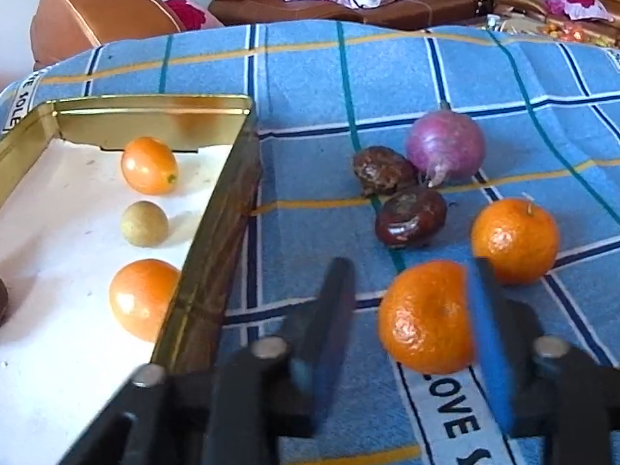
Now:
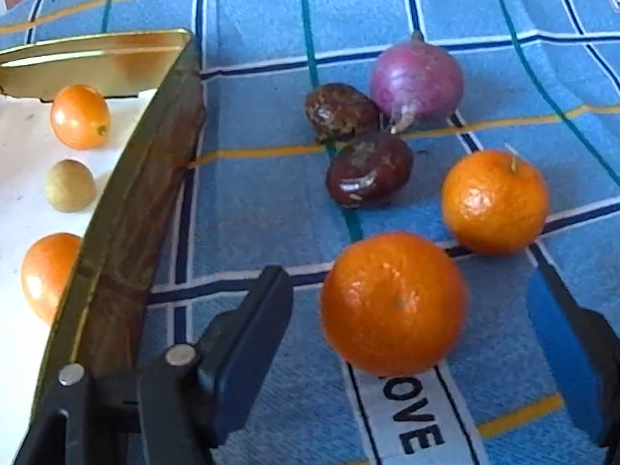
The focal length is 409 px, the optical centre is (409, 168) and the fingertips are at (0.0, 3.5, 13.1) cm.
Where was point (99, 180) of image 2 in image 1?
[172, 220]
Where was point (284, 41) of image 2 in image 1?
[328, 108]
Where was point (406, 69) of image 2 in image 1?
[438, 134]
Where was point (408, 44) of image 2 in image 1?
[438, 113]
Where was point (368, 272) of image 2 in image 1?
[421, 288]
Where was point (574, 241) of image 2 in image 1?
[584, 272]
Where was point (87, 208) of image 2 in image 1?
[163, 243]
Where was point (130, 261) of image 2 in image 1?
[205, 290]
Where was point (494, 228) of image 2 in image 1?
[515, 259]
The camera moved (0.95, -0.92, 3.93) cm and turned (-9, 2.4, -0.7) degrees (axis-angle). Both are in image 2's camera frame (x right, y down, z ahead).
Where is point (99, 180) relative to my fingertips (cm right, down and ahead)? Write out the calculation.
In image 1: (172, 220)
Lens distortion: too large to triangulate
Depth ≈ 16.4 cm
Right of the camera ≈ -15.8 cm
Down from the camera ≈ 0.6 cm
From the fingertips = (right, down, depth) - fingertips = (-15.8, 0.6, 16.4) - (0.0, 3.5, 13.1) = (-15.8, -2.9, 3.3) cm
Would closing now pinch that exact spot? no
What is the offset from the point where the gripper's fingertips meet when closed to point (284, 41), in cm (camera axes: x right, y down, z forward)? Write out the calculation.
In image 1: (328, 108)
Lens distortion: too large to triangulate
Depth ≈ 26.0 cm
Right of the camera ≈ -8.5 cm
Down from the camera ≈ -8.6 cm
From the fingertips = (right, down, depth) - fingertips = (-8.5, -8.6, 26.0) - (0.0, 3.5, 13.1) = (-8.5, -12.1, 12.9) cm
Would closing now pinch that exact spot? no
